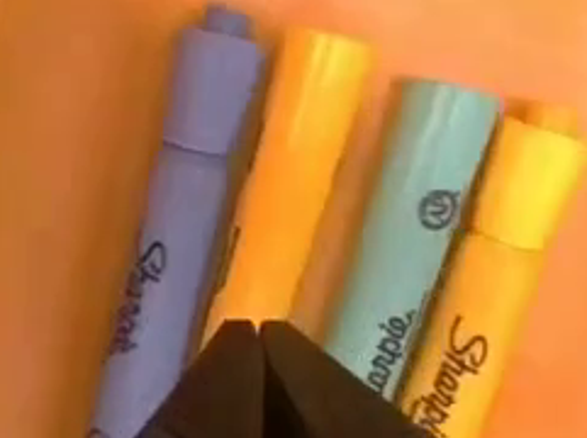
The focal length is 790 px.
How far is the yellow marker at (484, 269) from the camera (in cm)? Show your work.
True size ≈ 1.7 cm
Edge pixels: (450, 256), (532, 288)
Apparent size = √((532 - 450)² + (288 - 256)²) = 88 px
Distance = focal length × true size / apparent size = 790 × 1.7 / 88 = 15.3 cm
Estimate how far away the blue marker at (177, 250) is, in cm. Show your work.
True size ≈ 1.6 cm
Edge pixels: (137, 241), (213, 259)
Apparent size = √((213 - 137)² + (259 - 241)²) = 78 px
Distance = focal length × true size / apparent size = 790 × 1.6 / 78 = 16.2 cm
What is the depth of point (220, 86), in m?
0.157
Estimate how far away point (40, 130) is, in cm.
11.6
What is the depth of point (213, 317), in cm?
16.7
